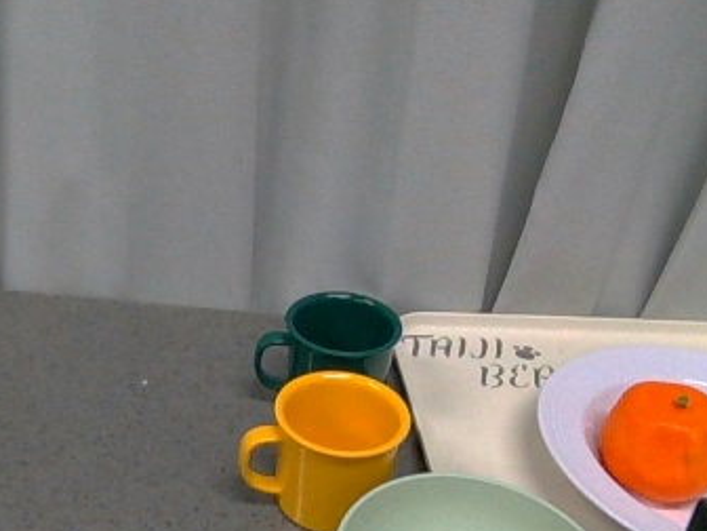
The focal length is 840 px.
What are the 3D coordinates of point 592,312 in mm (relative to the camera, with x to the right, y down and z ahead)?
(194, 41, 720)

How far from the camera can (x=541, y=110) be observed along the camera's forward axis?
639mm

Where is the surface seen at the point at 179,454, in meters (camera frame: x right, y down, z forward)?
(-0.111, 0.120, 0.520)

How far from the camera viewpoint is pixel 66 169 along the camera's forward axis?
2.081 ft

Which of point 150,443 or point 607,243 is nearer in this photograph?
point 150,443

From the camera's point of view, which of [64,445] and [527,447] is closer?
[64,445]

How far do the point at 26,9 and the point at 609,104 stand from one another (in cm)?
40.6

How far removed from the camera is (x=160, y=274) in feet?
2.217

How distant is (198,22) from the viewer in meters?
0.584

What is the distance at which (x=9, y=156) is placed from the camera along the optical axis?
63.0cm

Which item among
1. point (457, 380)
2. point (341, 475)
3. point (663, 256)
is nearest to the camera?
point (341, 475)

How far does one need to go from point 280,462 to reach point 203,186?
25.5cm

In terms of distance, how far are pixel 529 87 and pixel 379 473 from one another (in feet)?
1.019

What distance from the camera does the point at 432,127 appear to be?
62.0 cm

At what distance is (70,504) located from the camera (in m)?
0.465

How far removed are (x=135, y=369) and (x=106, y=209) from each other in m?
0.132

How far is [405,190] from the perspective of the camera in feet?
2.115

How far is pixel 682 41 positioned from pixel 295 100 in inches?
10.33

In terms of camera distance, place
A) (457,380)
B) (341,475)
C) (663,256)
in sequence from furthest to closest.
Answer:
(663,256), (457,380), (341,475)

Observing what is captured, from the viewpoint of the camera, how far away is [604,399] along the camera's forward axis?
608 mm

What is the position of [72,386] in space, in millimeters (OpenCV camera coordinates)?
(-198, 85, 572)

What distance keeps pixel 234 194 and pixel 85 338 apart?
159 mm

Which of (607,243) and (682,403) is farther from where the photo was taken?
(607,243)
